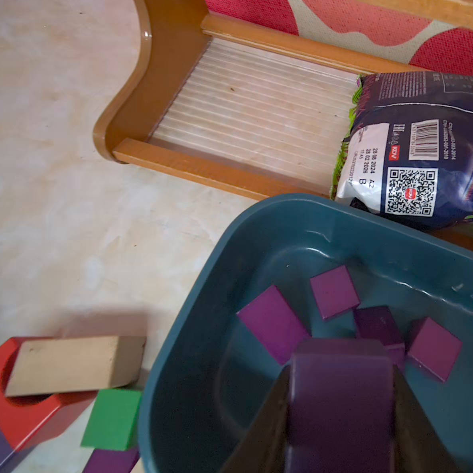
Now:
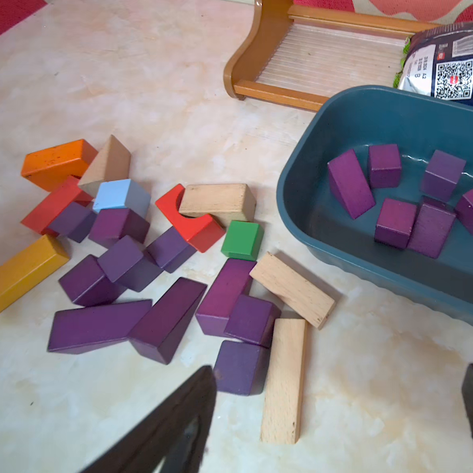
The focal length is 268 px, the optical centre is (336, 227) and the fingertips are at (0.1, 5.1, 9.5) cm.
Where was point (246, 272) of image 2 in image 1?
[123, 471]
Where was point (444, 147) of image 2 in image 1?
[397, 263]
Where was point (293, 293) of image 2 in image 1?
out of view
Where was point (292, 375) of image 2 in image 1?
out of view
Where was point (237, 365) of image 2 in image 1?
out of view
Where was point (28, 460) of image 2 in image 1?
out of view
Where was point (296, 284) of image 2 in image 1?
out of view
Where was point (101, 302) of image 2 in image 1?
out of view
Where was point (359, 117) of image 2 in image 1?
[286, 223]
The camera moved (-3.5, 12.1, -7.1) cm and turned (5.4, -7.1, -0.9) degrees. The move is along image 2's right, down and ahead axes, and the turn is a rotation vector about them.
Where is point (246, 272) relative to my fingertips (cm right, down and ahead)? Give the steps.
Same point in image 1: (123, 471)
Lens distortion: small
Corrected for the turn = (123, 471) rotated by (-5.4, 7.1, 0.9) degrees = (153, 493)
Shift in y = 493 − 272 = 221 px
Pixels from centre = 493 − 227 = 266 px
Depth = (focal length × move down − pixels from centre × move ahead) / shift = (268 × 12.1 − 266 × (-7.1)) / 221 = (3242.8 − (-1888.6)) / 221 = 5131.4 / 221 = 23.2 cm
Right of the camera ≈ -7.8 cm
Down from the camera ≈ 3.6 cm
Offset = (right, down, depth) − fingertips = (-7.8, 3.6, 23.2) − (0.1, 5.1, 9.5) = (-7.9, -1.5, 13.7) cm
Between the fingers? no
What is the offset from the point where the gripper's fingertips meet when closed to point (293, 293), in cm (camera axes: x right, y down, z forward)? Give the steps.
Same point in image 1: out of view, so can't triangulate
Depth ≈ 22.3 cm
Right of the camera ≈ -3.6 cm
Down from the camera ≈ 5.1 cm
Offset = (right, down, depth) − fingertips = (-3.6, 5.1, 22.3) − (0.1, 5.1, 9.5) = (-3.7, 0.0, 12.8) cm
Between the fingers? no
